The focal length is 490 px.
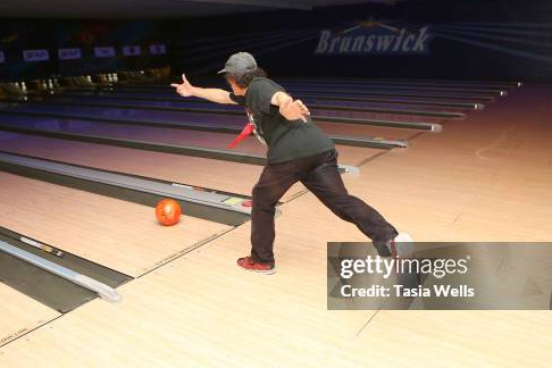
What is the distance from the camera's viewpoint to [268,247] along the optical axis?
2334mm

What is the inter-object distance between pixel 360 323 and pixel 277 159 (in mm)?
754

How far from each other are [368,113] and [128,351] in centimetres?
589

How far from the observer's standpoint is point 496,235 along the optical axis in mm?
2703

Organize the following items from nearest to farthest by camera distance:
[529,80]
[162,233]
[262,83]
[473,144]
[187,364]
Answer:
[187,364], [262,83], [162,233], [473,144], [529,80]

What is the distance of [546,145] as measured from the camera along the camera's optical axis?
4.79 metres

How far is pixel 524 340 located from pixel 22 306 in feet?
6.75

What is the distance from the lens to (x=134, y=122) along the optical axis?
7.13 metres

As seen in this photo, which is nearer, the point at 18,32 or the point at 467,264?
the point at 467,264

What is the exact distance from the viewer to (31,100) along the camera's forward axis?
10.5 metres

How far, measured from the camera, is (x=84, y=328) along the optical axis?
197 cm

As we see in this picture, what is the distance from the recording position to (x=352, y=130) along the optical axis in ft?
19.6

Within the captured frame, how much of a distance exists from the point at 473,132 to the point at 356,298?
405 centimetres

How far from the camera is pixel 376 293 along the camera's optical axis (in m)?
2.18

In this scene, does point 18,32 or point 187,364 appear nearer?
point 187,364

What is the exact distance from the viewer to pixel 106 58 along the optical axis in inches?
550

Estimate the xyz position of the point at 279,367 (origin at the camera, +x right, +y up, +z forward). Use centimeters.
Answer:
(1, -64, 170)

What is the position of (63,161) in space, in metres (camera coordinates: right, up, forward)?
(-2.11, 0.22, 4.84)

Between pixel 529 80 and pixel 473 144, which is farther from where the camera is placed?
pixel 529 80

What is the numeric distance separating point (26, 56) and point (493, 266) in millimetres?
12703

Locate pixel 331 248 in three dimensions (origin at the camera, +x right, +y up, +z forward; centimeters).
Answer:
(30, -35, 266)

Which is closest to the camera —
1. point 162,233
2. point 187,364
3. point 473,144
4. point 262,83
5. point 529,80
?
point 187,364

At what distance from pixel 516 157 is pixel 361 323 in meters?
3.11
